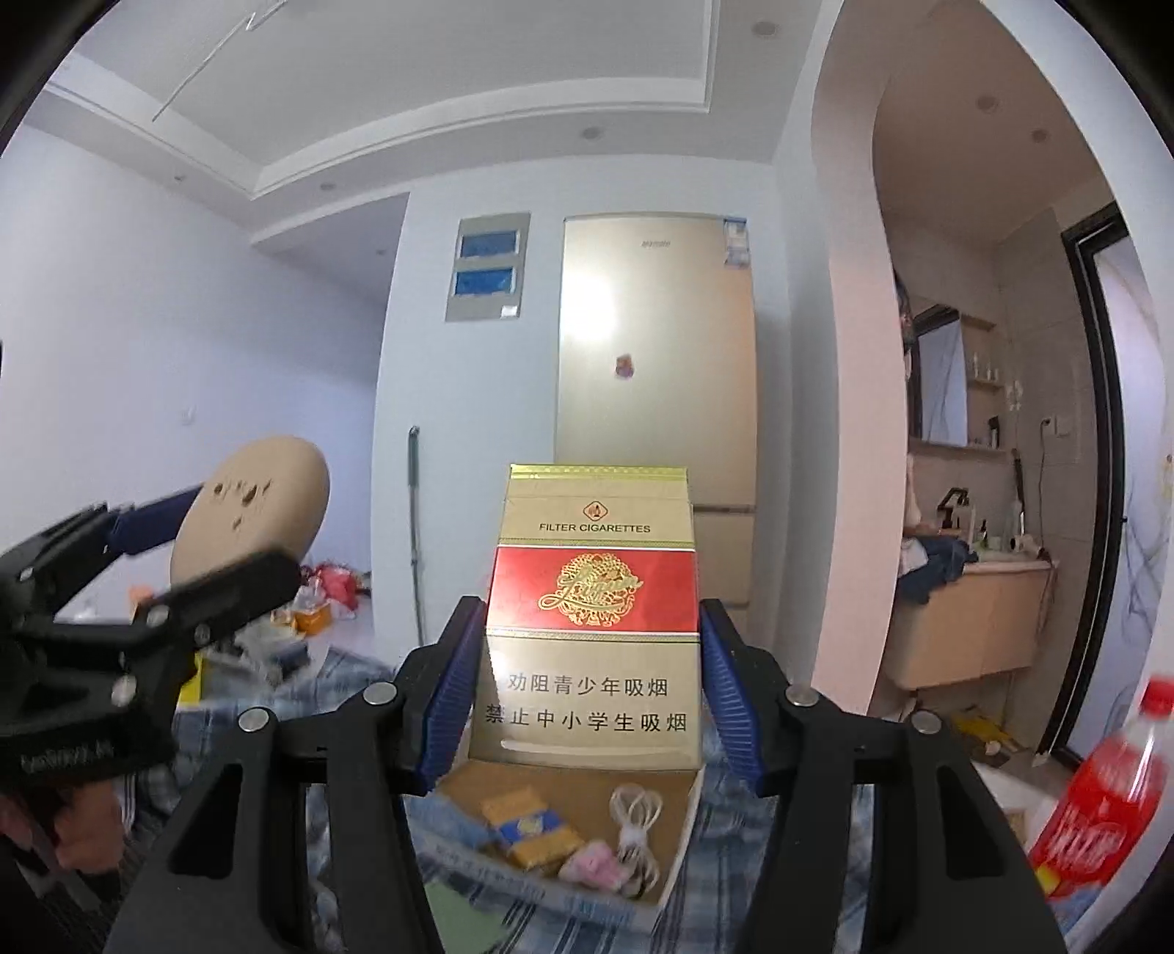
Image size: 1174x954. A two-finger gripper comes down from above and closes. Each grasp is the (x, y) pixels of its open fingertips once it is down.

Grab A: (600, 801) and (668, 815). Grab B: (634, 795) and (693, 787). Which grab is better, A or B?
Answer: A

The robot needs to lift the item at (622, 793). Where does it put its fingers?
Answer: [[599, 798], [670, 820]]

